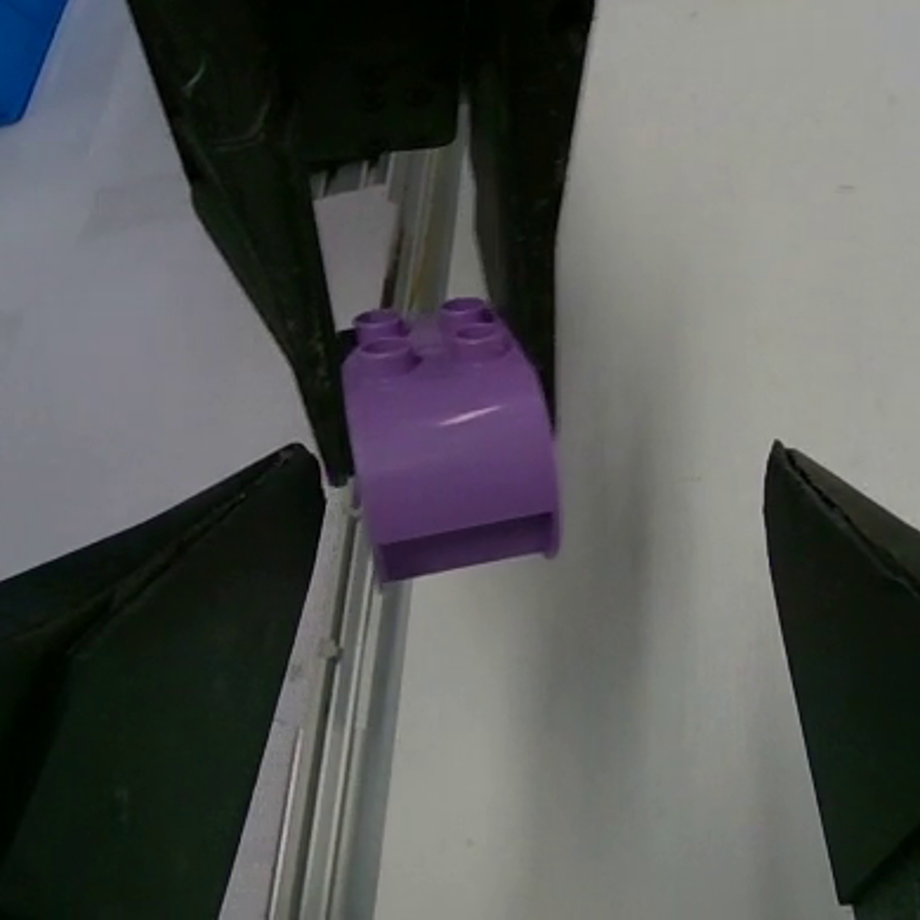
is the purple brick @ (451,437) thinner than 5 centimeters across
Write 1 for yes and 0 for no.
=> 1
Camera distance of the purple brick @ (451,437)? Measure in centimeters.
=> About 15 centimeters from the camera.
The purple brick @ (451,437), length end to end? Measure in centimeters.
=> Estimated 5 centimeters.
